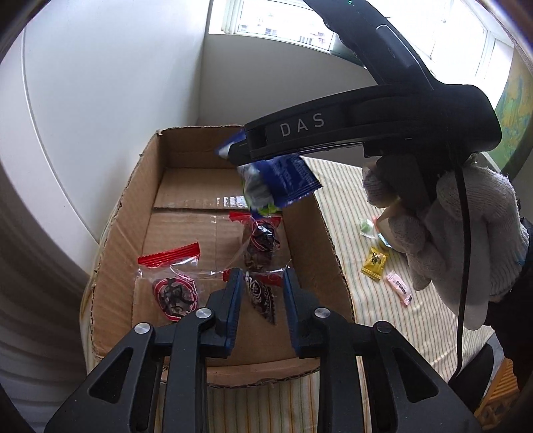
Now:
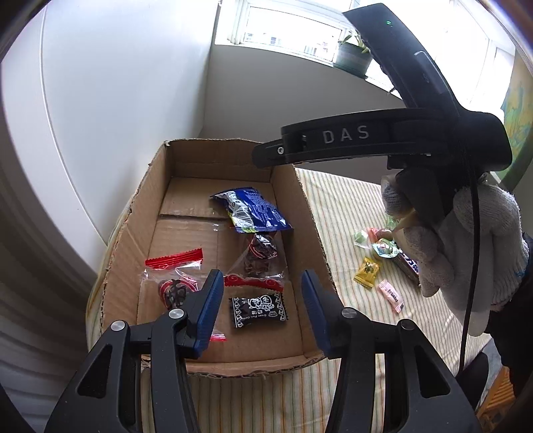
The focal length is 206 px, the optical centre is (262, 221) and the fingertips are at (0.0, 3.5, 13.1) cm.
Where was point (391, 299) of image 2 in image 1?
[399, 291]
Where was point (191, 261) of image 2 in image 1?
[187, 257]
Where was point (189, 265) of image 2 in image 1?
[185, 261]
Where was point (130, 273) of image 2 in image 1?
[121, 273]
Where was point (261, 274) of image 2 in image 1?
[263, 268]
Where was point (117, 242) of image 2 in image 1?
[106, 240]
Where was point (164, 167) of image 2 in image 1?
[157, 158]
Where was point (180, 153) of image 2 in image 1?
[174, 142]
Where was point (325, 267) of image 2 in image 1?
[334, 260]
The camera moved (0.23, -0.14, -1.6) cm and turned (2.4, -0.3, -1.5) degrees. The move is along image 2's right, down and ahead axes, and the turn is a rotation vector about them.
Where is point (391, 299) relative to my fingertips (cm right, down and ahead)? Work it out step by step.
Same point in image 1: (399, 291)
Lens distortion: too large to triangulate
Depth by eye ≈ 21.1 cm
Right of the camera ≈ 16.4 cm
Down from the camera ≈ 10.0 cm
From the fingertips = (right, down, depth) - fingertips = (16.4, 10.0, 21.1) - (0.0, 3.5, 13.1) = (16.4, 6.5, 8.0) cm
If I closed now, would that point be between the fingertips? no
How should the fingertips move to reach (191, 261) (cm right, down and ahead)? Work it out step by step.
Same point in image 1: (187, 257)
Lens distortion: small
With the camera's turn undone = (187, 257) rotated by (-2.4, 0.3, 1.5) degrees = (187, 264)
Parallax in x = 187 - 191 = -4 px, too small to triangulate
Depth by eye ≈ 17.5 cm
Right of the camera ≈ -6.4 cm
Down from the camera ≈ 3.6 cm
From the fingertips = (right, down, depth) - fingertips = (-6.4, 3.6, 17.5) - (0.0, 3.5, 13.1) = (-6.4, 0.1, 4.4) cm
If I closed now, would that point be between the fingertips? no
